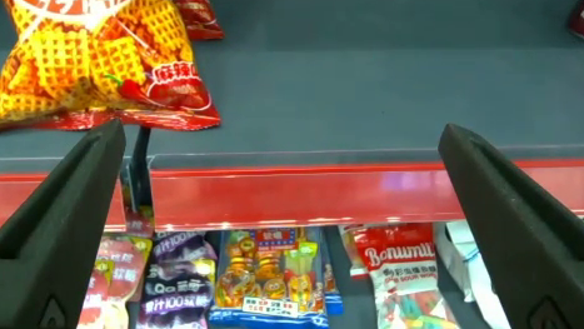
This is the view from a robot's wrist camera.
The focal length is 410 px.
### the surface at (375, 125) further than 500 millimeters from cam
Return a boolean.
False

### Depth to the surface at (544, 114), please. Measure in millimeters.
Around 311 millimeters

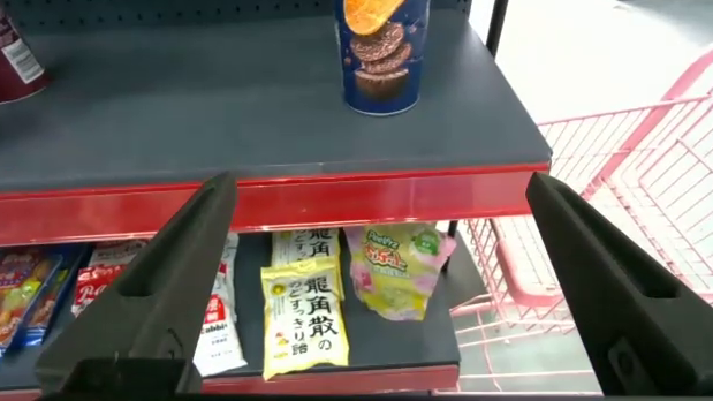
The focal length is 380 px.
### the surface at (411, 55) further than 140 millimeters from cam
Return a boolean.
True

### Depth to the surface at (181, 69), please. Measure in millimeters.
Around 401 millimeters

